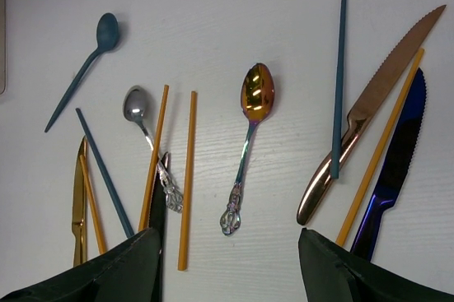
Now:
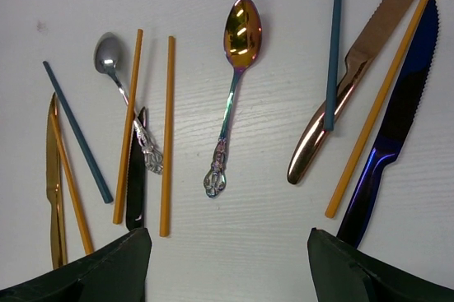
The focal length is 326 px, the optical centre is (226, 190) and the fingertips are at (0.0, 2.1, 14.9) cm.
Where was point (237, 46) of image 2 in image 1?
[253, 103]
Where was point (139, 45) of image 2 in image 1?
[165, 98]
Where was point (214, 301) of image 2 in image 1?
out of view
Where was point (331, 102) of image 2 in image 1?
[336, 152]
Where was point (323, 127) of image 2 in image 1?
[329, 175]
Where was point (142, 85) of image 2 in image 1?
[166, 132]
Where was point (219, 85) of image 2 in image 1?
[236, 135]
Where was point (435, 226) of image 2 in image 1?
[430, 266]
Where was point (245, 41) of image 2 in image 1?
[260, 99]
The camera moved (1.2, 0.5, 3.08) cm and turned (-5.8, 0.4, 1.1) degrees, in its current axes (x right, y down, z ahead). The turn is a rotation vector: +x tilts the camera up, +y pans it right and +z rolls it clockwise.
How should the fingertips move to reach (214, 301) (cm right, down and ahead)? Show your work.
In image 1: out of view, so can't triangulate
Estimated depth ≈ 28.3 cm
Right of the camera = (x − centre x) × depth ÷ focal length = (214 − 226) × 28.3 ÷ 326 = -1.0 cm
Down from the camera = (y − centre y) × depth ÷ focal length = (301 − 190) × 28.3 ÷ 326 = 9.6 cm
Offset = (right, down, depth) − fingertips = (-1.0, 9.6, 28.3) − (0.0, 2.1, 14.9) = (-1.0, 7.5, 13.4) cm
Is that point where the fingertips would close? no
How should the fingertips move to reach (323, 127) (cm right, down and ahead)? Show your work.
In image 1: (329, 175)
Lens distortion: small
With the camera's turn undone = (329, 175) rotated by (5.8, -0.4, -1.1) degrees = (327, 140)
Parallax in y = 140 − 127 = 13 px
Pixels from centre = 140 − 190 = -50 px
Depth = (focal length × move down − pixels from centre × move ahead) ÷ parallax = (326 × 0.5 − (-50) × 3.08) ÷ 13 = (163 − (-154)) ÷ 13 = 317 ÷ 13 = 24.4 cm
Right of the camera = (x − centre x) × depth ÷ focal length = (323 − 226) × 24.4 ÷ 326 = 7.3 cm
Down from the camera = (y − centre y) × depth ÷ focal length = (127 − 190) × 24.4 ÷ 326 = -4.7 cm
Offset = (right, down, depth) − fingertips = (7.3, -4.7, 24.4) − (0.0, 2.1, 14.9) = (7.3, -6.8, 9.5) cm
Is that point where the fingertips would close? no
